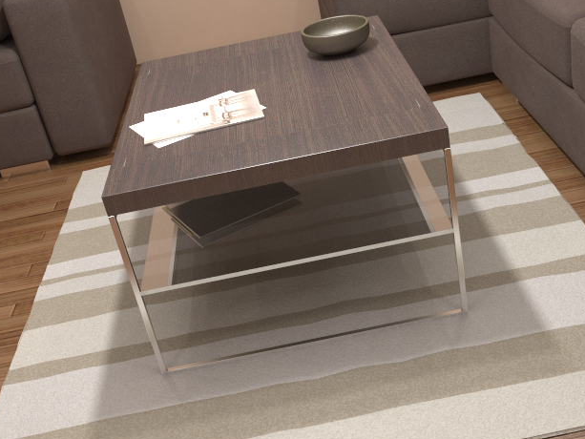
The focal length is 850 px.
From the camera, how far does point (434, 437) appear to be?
74.9 inches

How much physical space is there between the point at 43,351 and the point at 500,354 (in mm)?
1339

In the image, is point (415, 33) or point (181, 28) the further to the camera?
point (181, 28)

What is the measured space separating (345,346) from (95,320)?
83 cm

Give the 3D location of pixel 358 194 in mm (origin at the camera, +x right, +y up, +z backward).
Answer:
(193, 73, -2466)

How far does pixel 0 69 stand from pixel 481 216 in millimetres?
2130

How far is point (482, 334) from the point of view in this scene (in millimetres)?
2197

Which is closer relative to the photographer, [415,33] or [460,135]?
[460,135]

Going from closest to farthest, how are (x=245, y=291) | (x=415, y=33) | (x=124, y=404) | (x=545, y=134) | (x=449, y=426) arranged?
1. (x=449, y=426)
2. (x=124, y=404)
3. (x=245, y=291)
4. (x=545, y=134)
5. (x=415, y=33)

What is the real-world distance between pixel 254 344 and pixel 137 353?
347 millimetres

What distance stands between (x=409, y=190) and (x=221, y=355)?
71cm

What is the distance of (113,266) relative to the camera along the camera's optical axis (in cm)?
293

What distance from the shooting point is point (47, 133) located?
3.83 metres

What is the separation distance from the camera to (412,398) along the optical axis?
6.65 ft

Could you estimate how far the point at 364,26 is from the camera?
104 inches

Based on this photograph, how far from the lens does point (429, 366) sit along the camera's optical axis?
213 cm

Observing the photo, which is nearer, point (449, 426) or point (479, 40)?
point (449, 426)

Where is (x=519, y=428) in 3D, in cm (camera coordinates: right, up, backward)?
(51, -47, -187)

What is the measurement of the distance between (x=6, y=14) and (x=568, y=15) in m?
2.23

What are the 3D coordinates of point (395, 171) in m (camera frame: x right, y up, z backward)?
(0.31, 0.15, -2.55)

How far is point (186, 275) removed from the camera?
2.24m

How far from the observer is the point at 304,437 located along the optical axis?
6.53ft

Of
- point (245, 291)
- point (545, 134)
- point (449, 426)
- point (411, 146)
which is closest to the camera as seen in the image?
point (449, 426)
